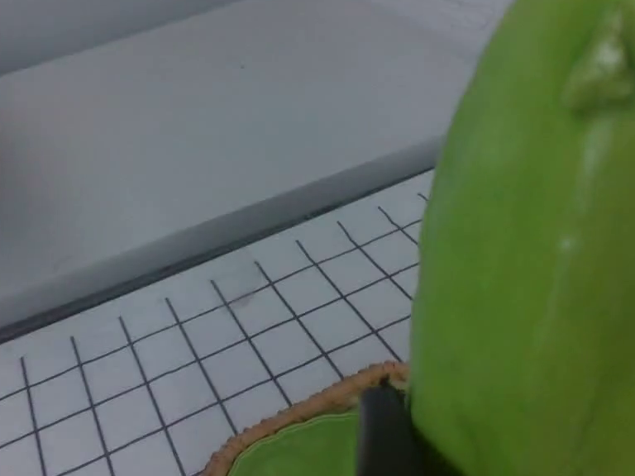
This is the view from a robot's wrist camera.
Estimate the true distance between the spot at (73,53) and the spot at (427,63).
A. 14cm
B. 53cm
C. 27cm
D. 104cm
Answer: B
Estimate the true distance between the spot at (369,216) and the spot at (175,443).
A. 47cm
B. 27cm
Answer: B
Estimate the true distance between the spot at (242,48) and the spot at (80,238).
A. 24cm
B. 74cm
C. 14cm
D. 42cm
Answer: D
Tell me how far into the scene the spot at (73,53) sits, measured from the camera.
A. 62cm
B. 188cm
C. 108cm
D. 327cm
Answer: C
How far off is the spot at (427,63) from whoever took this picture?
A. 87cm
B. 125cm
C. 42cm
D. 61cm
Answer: A
